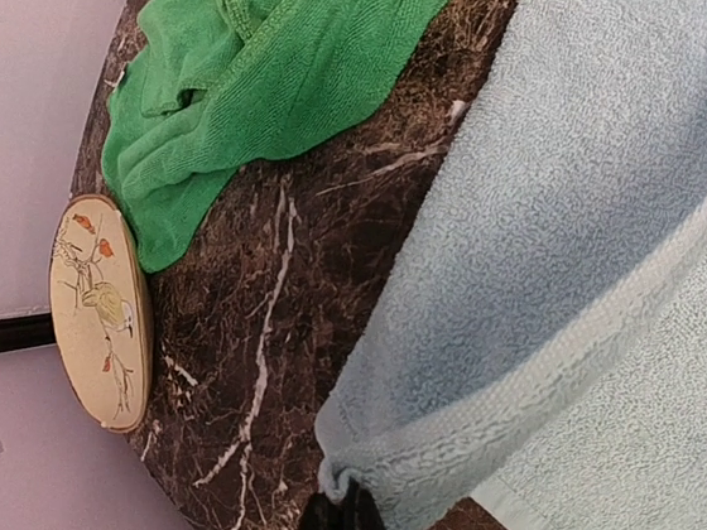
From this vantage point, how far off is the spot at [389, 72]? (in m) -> ~0.160 meters
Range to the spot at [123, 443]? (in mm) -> ~384 millimeters
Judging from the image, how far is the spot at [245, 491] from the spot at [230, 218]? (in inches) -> ~6.9 inches
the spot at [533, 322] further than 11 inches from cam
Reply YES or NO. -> NO
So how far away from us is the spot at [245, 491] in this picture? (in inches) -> ~9.8 inches
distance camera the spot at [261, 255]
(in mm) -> ~227 millimeters
